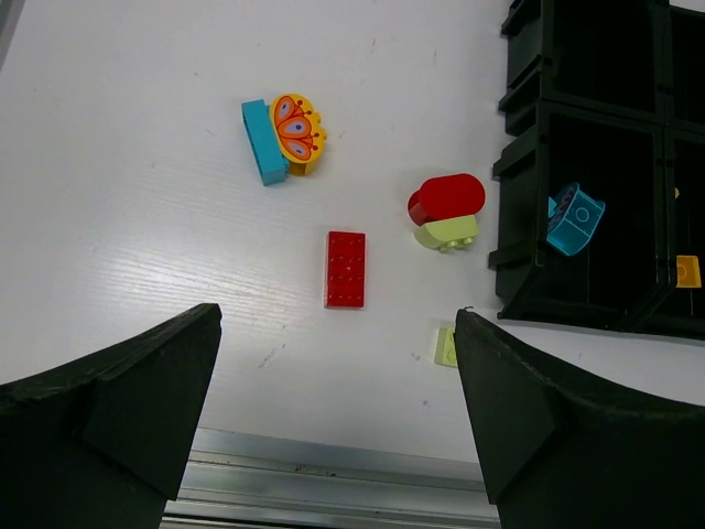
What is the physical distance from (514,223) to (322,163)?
179mm

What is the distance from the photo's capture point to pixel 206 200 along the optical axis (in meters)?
0.369

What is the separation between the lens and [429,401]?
378mm

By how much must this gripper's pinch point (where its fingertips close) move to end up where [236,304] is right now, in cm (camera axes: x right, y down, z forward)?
(-9.1, 1.3, 21.1)

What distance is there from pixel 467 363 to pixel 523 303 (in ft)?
0.821

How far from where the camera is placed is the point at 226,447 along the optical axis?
1.137 feet

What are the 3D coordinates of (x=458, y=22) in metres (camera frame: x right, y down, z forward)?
(0.110, -0.254, 0.443)

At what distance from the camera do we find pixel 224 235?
0.367m

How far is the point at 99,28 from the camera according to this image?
375 millimetres

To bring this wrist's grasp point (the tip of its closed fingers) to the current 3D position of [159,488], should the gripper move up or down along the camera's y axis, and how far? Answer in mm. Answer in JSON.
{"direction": "down", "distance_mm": 37}

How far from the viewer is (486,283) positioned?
40.4 cm

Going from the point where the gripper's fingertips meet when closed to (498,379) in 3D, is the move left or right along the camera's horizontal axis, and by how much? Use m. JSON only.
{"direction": "right", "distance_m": 0.041}

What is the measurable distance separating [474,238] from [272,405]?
0.235m

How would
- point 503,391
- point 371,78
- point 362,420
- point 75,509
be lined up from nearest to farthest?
point 75,509 < point 503,391 < point 362,420 < point 371,78

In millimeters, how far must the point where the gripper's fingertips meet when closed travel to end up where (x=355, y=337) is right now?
229

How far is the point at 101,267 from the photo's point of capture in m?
0.346

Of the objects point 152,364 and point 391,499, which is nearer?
point 152,364

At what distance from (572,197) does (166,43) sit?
0.388m

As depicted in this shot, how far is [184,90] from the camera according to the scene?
1.244 feet

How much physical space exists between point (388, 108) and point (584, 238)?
0.705 feet

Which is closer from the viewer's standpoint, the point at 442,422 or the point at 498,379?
the point at 498,379

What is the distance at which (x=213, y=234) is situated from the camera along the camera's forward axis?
366mm

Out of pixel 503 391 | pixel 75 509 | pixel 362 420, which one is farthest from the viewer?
pixel 362 420

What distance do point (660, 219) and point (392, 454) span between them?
29.9cm

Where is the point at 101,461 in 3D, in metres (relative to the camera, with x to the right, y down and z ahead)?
(-0.047, 0.036, 0.081)

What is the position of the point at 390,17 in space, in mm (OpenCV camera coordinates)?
(38, -252, 429)

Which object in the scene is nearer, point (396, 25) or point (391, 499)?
point (391, 499)
